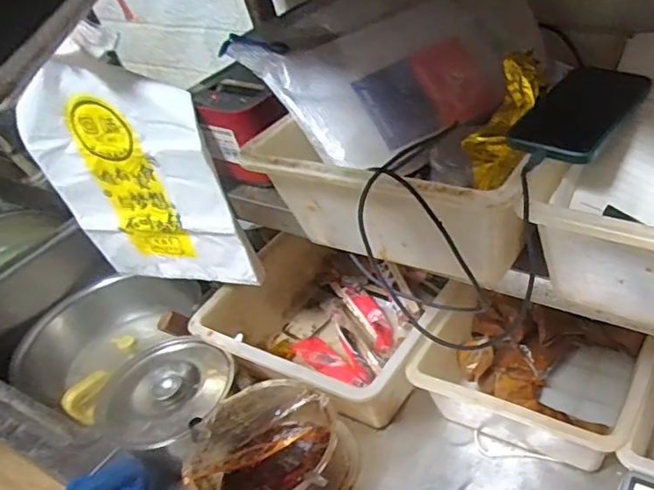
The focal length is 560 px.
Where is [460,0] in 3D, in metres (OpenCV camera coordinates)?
(0.153, -0.271, 0.640)

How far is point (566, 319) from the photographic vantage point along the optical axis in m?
0.76

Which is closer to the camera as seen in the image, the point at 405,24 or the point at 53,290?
the point at 405,24

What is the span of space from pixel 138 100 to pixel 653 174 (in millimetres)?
546

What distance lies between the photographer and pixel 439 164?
57.6 centimetres

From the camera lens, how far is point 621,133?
470mm

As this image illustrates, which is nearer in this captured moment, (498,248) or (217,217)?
(498,248)

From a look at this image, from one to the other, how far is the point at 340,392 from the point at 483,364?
7.68 inches

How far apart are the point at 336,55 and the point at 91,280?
100.1 centimetres

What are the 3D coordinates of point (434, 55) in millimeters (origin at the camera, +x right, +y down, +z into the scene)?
(123, -206, 631)

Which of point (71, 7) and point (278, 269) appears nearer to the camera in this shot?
point (71, 7)

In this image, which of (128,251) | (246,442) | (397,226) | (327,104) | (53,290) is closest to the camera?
(397,226)

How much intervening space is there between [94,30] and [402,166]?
0.35 m

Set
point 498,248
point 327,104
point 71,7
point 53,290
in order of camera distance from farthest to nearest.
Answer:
point 53,290 → point 327,104 → point 498,248 → point 71,7

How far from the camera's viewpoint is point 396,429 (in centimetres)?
75.9

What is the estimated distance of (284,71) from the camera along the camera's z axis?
0.61 meters

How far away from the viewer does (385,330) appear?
887mm

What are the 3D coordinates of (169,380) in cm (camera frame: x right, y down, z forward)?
(-19.8, 18.4, 80.6)

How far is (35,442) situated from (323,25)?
74.0 centimetres

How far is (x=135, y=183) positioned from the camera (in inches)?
31.09

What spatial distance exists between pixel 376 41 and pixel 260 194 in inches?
8.94

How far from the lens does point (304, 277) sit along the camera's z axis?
3.259 ft

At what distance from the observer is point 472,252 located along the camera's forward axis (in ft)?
1.57
